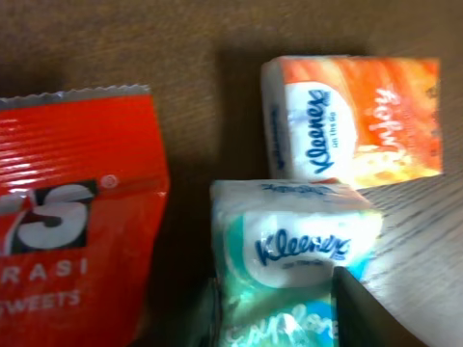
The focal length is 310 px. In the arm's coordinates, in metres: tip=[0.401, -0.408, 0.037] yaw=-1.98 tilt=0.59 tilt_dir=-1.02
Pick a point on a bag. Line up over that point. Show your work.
Bag: pixel (68, 169)
Spot straight below the gripper: (274, 285)
Offset right in the image ≈ -0.055 m
Offset up in the image ≈ 0.034 m
Image right, in the arm's axes = (cos(yaw), sin(yaw)) = (cos(-1.98), sin(-1.98)) = (-0.398, -0.917)
Image up, in the arm's axes = (-sin(yaw), cos(yaw)) = (0.917, -0.398)
Move = offset right × image right + offset up × image up = -0.055 × (-0.398, -0.917) + 0.034 × (0.917, -0.398) = (0.053, 0.037) m
Target = tip + move = (0.401, -0.408) + (0.053, 0.037) = (0.454, -0.371) m
Length of the move = √(0.053² + 0.037²) = 0.065 m
Lined up before moving (within 0.02 m)? 0.065 ≥ 0.02, so no
